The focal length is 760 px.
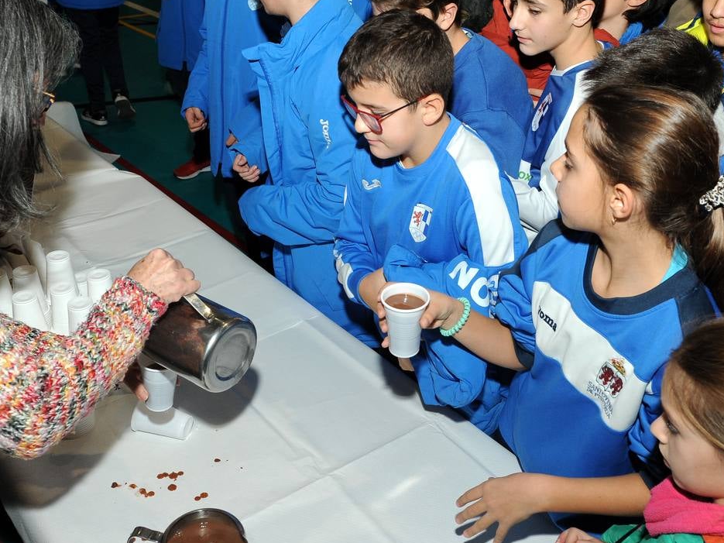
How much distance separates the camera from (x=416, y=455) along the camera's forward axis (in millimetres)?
1784

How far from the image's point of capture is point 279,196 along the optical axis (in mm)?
2726

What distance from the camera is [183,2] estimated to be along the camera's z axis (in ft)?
15.9

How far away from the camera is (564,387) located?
1681mm

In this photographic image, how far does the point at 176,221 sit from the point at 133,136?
352cm

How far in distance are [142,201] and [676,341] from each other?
2.13m

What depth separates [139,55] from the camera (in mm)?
7906

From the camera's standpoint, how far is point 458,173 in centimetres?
201

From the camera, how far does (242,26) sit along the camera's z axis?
3.47 meters

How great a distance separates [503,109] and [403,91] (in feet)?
2.25

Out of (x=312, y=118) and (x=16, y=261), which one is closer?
(x=16, y=261)

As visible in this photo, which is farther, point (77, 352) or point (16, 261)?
point (16, 261)

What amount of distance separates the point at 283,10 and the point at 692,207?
1751mm

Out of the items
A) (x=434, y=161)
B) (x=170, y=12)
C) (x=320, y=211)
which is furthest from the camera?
(x=170, y=12)

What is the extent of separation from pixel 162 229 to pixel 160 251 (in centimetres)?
125

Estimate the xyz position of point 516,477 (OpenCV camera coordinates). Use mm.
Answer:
(306, 409, 1494)

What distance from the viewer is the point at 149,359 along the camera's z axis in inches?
68.4

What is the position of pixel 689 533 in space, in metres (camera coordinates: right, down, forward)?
(0.54, 0.43, 1.22)

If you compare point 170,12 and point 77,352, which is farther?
point 170,12

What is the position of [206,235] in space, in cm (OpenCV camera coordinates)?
(-55, -13, 275)

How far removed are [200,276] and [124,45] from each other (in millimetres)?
6470

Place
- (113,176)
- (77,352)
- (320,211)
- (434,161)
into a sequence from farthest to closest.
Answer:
(113,176), (320,211), (434,161), (77,352)

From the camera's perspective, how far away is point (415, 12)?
2425 millimetres
